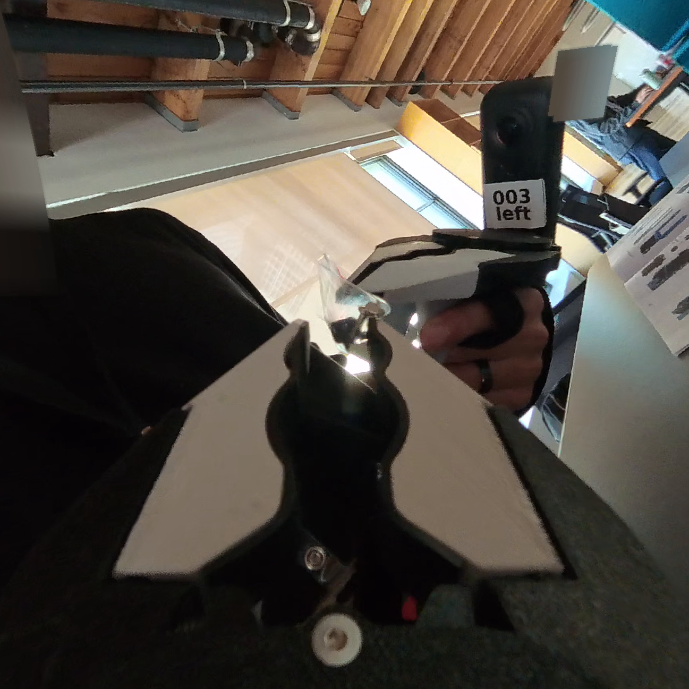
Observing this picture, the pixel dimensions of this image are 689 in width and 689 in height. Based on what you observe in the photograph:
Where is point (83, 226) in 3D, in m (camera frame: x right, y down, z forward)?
(-0.202, -0.088, 0.334)

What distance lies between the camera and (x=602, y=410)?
321 mm

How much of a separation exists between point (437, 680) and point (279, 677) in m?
0.018

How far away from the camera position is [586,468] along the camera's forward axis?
11.14 inches

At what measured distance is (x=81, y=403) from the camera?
24.2 centimetres

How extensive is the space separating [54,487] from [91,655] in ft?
0.677

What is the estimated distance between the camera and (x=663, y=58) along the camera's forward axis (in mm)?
3622

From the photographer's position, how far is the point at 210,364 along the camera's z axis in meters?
0.303

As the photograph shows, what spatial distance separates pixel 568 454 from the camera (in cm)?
31.7

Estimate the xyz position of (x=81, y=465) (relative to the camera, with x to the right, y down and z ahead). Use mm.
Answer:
(-144, 68, 230)

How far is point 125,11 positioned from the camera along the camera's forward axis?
2323mm

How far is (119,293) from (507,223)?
0.267 metres

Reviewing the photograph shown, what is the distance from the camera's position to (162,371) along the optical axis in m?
0.282

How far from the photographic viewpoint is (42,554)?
0.063 meters

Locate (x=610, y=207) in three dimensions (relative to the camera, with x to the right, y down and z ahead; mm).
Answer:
(874, -438, 1445)
